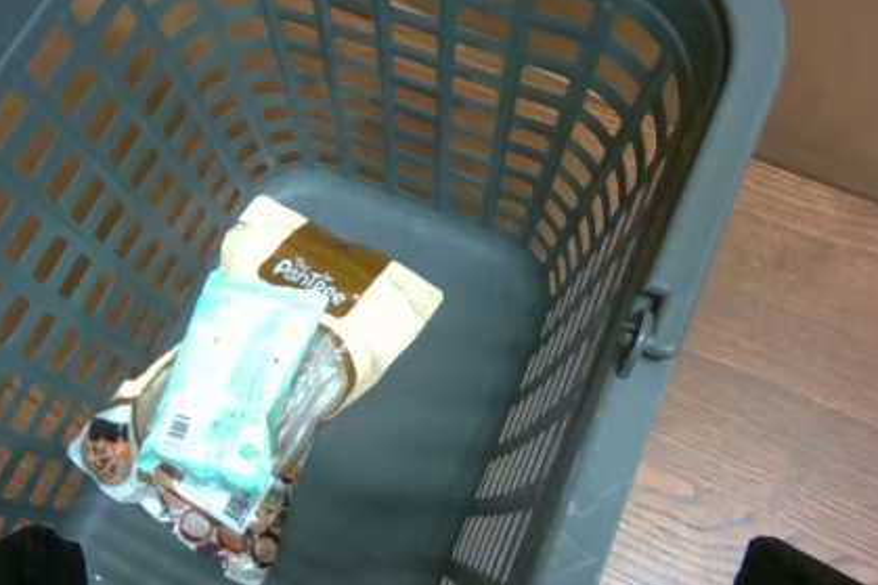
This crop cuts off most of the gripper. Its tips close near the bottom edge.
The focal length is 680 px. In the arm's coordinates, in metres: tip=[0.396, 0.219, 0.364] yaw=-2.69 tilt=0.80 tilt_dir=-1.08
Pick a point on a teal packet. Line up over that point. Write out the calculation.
Teal packet: pixel (256, 317)
Spot straight below the gripper: (422, 570)
Gap right in the image: about -0.100 m
Gap up in the image: about 0.144 m
Image right, in the arm's axes = (cos(yaw), sin(yaw)) = (cos(-2.69), sin(-2.69)) = (-0.900, -0.436)
Image up, in the arm's axes = (-sin(yaw), cos(yaw)) = (0.436, -0.900)
Move = gap right * image right + gap up * image up = -0.100 * (-0.900, -0.436) + 0.144 * (0.436, -0.900) = (0.153, -0.086) m
Goal = tip + move = (0.396, 0.219) + (0.153, -0.086) = (0.549, 0.133) m
Length of the move = sqrt(0.153^2 + (-0.086)^2) = 0.176 m
Lined up to begin with (within 0.02 m)? 0.176 >= 0.02, so no
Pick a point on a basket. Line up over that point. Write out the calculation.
Basket: pixel (493, 103)
Spot straight below the gripper: (422, 570)
Gap right in the image: about 0.039 m
Gap up in the image: about 0.232 m
Image right, in the arm's axes = (cos(yaw), sin(yaw)) = (cos(-2.69), sin(-2.69)) = (-0.900, -0.436)
Image up, in the arm's axes = (-sin(yaw), cos(yaw)) = (0.436, -0.900)
Move = gap right * image right + gap up * image up = 0.039 * (-0.900, -0.436) + 0.232 * (0.436, -0.900) = (0.066, -0.226) m
Goal = tip + move = (0.396, 0.219) + (0.066, -0.226) = (0.462, -0.007) m
Length of the move = sqrt(0.066^2 + (-0.226)^2) = 0.235 m
Lined up to begin with (within 0.02 m)? 0.235 >= 0.02, so no
